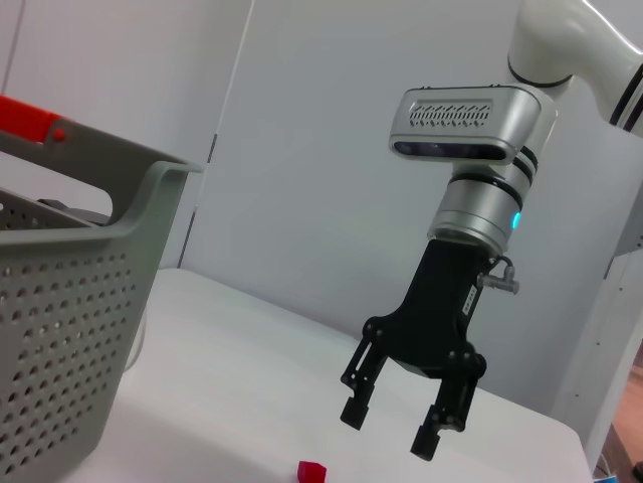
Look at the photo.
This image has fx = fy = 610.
depth diff point (45, 95) - point (153, 406): 9.7 cm
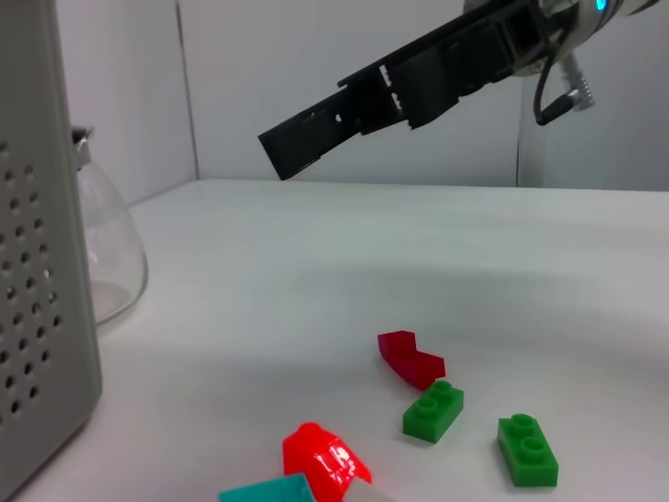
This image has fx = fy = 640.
depth diff point (247, 121) - point (230, 311): 37.2 cm
